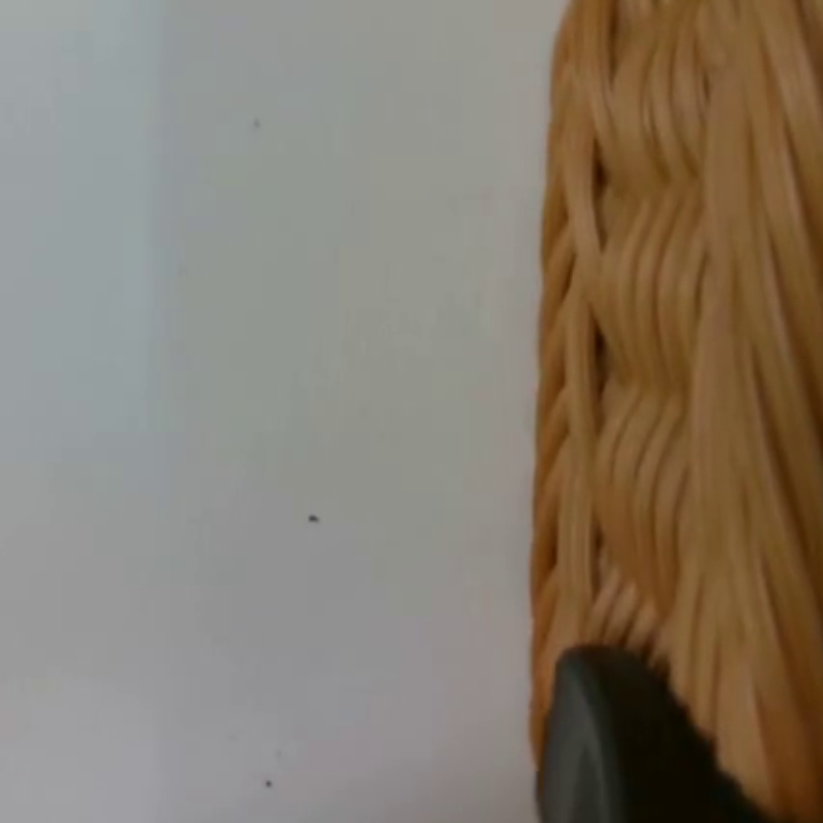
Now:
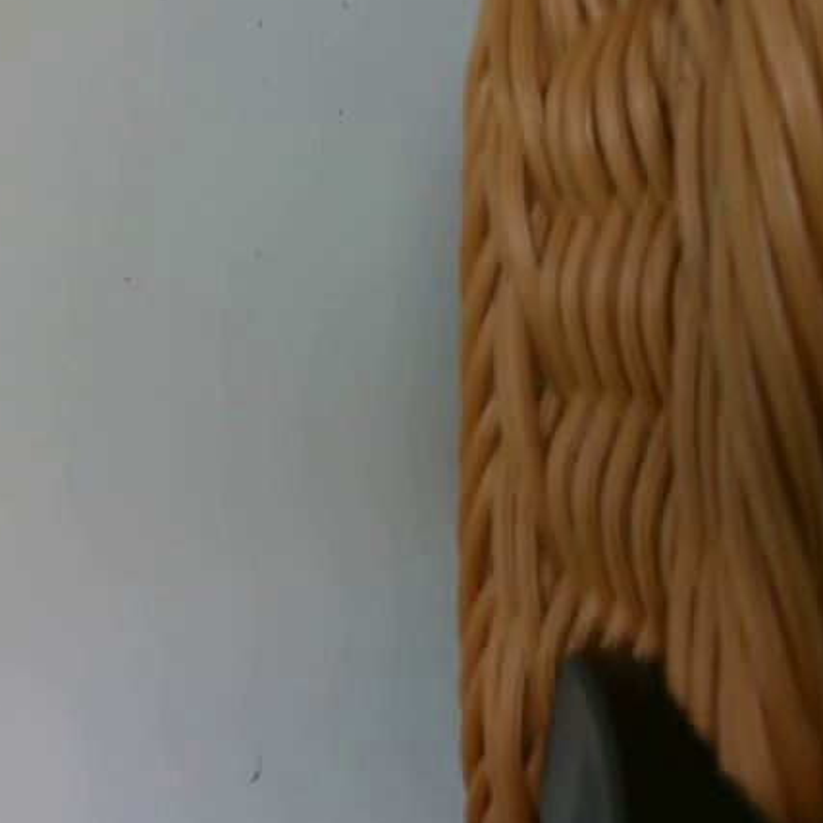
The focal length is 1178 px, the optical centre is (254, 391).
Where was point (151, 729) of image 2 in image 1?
out of view
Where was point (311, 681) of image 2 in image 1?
out of view
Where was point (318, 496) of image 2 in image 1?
out of view
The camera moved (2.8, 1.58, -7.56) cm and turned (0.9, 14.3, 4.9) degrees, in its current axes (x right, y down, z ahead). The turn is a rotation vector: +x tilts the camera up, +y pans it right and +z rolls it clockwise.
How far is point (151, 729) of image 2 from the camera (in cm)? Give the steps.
Same point in image 1: out of view, so can't triangulate
Depth: about 24.2 cm
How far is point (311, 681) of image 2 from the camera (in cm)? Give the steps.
Same point in image 1: out of view, so can't triangulate
Depth: about 26.7 cm
